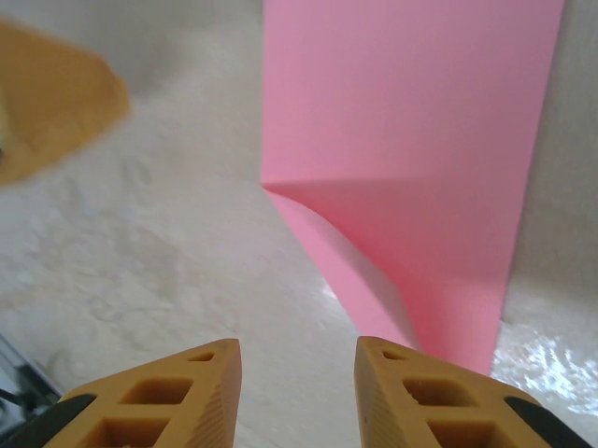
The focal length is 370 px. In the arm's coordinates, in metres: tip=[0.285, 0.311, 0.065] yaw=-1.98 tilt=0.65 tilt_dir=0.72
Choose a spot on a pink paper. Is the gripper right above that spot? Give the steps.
Pink paper: at (404, 105)
Going straight down, the gripper lands at: (382, 289)
Error right in the image ≈ 0.006 m
Error up in the image ≈ 0.065 m
Image right, in the arm's axes = (cos(yaw), sin(yaw)) = (cos(-1.98), sin(-1.98)) = (-0.398, -0.917)
Image up, in the arm's axes = (-sin(yaw), cos(yaw)) = (0.917, -0.398)
Move = error right × image right + error up × image up = 0.006 × (-0.398, -0.917) + 0.065 × (0.917, -0.398) = (0.057, -0.031) m
Target = tip + move = (0.285, 0.311) + (0.057, -0.031) = (0.342, 0.280) m
Length of the move = √(0.057² + (-0.031)²) = 0.065 m
Lined up (within 0.02 m)? 0.065 ≥ 0.02, so no
